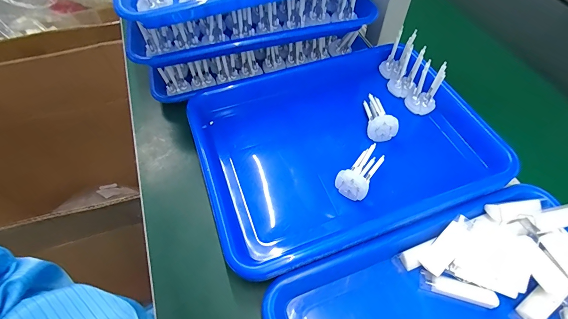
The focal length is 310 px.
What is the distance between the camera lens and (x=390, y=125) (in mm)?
371

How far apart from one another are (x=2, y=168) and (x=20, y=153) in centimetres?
6.3

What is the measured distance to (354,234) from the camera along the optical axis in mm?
319

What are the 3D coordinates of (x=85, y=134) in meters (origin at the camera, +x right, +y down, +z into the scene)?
(-0.517, -0.065, 0.803)

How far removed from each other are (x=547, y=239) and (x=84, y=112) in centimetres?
89.8

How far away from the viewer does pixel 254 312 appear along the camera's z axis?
30.3 centimetres

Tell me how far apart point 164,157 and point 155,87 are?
0.105 m

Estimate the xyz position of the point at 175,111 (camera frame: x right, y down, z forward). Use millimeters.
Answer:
(-156, -69, 443)

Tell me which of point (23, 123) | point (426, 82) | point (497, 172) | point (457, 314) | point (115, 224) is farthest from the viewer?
point (23, 123)

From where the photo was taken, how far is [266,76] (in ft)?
1.378

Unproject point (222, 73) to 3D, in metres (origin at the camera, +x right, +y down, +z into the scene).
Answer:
(-0.091, -0.128, 0.460)

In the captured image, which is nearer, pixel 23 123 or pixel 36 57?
pixel 36 57

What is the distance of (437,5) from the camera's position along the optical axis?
20.48 inches

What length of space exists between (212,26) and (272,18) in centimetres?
8.0

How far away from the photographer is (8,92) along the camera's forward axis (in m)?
0.644

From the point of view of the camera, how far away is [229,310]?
29.8cm

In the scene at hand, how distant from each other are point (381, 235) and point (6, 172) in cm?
92.3

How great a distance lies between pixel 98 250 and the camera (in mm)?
581

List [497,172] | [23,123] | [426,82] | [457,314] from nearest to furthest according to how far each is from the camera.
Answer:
[457,314], [497,172], [426,82], [23,123]

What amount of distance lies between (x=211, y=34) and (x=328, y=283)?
331mm

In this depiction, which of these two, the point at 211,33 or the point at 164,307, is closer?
the point at 164,307

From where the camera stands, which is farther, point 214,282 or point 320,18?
point 320,18

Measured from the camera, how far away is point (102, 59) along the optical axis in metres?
0.650
